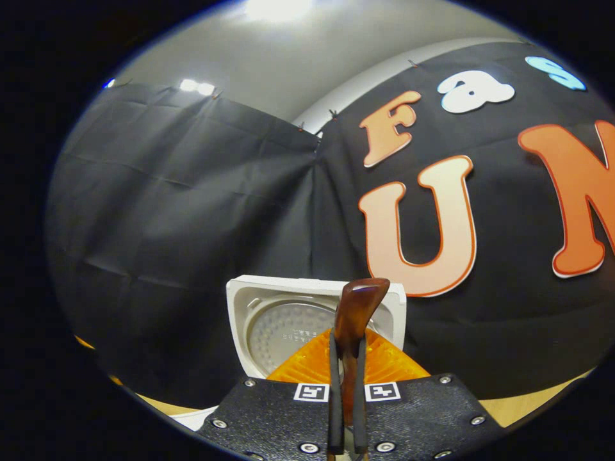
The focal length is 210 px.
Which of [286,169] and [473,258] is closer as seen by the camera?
[473,258]

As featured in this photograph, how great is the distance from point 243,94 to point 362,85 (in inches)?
54.07

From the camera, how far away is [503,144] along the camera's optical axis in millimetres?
214

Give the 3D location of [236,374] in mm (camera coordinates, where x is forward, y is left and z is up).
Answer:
(497, 278, -545)

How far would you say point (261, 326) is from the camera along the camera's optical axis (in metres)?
0.22

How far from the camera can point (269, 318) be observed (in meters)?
0.22

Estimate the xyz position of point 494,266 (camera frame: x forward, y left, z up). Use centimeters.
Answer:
(19.8, -26.6, -5.8)

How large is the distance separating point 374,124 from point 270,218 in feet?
1.88

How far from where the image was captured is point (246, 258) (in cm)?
75.1

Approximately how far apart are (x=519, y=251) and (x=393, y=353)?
266 mm

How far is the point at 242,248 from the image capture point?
0.76 meters

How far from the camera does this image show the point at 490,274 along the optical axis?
0.20 m

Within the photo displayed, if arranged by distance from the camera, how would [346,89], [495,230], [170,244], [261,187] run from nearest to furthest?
1. [495,230]
2. [170,244]
3. [261,187]
4. [346,89]

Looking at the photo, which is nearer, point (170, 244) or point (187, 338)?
point (187, 338)

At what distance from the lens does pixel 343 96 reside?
5.164ft

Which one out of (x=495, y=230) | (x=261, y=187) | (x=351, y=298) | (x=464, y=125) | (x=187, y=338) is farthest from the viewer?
(x=261, y=187)

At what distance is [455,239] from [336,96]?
2.19m

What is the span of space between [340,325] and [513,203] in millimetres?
336

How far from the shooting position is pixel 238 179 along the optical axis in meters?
0.79

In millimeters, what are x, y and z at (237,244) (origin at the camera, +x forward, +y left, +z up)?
(748, 271, -60)

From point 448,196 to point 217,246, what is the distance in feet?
2.40

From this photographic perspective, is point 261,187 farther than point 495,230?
Yes

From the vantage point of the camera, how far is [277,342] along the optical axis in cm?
21.2
